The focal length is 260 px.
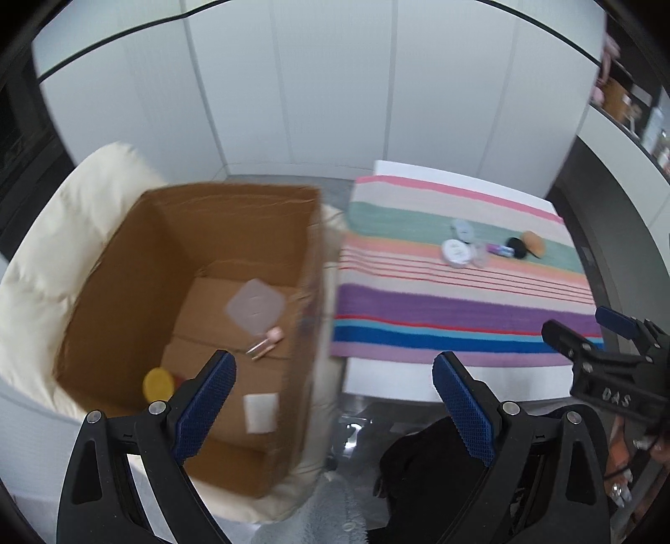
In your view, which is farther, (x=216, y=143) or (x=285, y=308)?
(x=216, y=143)

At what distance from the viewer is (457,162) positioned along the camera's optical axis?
1.006 meters

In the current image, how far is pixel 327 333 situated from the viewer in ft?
1.261

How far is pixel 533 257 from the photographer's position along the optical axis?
1.385ft

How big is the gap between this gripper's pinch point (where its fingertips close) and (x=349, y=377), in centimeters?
21.7

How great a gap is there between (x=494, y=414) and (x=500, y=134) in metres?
1.221

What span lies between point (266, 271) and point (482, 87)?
105.4cm

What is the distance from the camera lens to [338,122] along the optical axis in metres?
0.986

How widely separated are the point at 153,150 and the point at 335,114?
2.591 feet

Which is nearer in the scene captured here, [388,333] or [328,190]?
[388,333]

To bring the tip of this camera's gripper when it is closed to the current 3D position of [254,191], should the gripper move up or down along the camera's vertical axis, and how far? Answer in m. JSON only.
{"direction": "up", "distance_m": 0.145}

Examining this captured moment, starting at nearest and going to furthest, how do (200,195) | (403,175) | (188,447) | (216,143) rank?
(188,447)
(200,195)
(403,175)
(216,143)

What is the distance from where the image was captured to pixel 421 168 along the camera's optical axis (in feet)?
1.872

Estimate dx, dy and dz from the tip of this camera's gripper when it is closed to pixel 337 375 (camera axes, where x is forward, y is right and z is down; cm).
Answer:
(24.5, 0.6, 10.7)

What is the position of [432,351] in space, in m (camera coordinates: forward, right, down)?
(0.339, 0.140, 0.097)

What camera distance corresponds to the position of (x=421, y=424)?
2.200ft

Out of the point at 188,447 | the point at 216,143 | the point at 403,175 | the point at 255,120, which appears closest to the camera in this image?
the point at 188,447

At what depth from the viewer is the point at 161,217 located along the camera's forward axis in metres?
0.326

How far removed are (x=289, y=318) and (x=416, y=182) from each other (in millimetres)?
407

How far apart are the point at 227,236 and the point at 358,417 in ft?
2.060

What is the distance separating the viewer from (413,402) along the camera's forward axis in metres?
0.313

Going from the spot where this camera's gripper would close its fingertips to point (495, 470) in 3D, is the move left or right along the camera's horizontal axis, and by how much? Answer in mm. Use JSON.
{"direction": "right", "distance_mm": 41}

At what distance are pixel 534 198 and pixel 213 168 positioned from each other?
1.440 meters

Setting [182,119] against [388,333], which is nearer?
[388,333]

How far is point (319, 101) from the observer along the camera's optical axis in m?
0.908

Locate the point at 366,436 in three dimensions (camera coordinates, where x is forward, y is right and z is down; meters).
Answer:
(0.661, 0.098, 0.454)

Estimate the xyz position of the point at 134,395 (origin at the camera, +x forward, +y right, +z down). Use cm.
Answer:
(27.7, -30.3, 17.1)
